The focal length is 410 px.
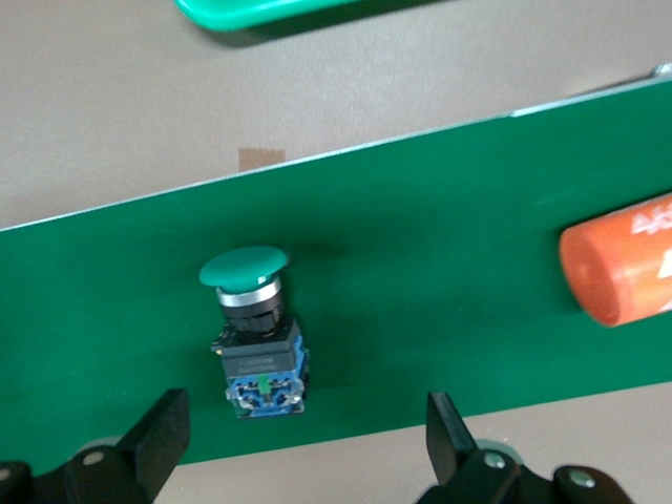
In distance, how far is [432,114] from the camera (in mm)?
244

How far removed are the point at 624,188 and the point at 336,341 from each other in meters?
0.15

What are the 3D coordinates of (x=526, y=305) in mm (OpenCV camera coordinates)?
(92, 25, 199)

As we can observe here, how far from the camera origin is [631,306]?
0.17 meters

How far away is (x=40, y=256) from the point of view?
0.657ft

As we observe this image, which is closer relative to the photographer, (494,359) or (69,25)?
(494,359)

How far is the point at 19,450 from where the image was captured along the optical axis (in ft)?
0.75

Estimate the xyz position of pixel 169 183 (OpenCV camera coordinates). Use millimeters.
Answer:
(-109, -45, 259)

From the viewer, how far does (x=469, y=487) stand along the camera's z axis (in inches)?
3.66

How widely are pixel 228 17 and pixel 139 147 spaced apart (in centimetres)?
9.9

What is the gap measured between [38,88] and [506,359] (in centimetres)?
31.5

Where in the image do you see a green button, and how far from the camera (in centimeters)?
[255, 336], 18.1 centimeters

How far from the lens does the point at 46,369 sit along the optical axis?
0.21 metres

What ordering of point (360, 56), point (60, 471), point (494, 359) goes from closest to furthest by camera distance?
point (60, 471)
point (494, 359)
point (360, 56)

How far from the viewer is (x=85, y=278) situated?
0.20 meters

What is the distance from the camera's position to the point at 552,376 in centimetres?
20.7

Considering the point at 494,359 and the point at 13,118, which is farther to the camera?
the point at 13,118

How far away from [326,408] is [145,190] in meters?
0.18
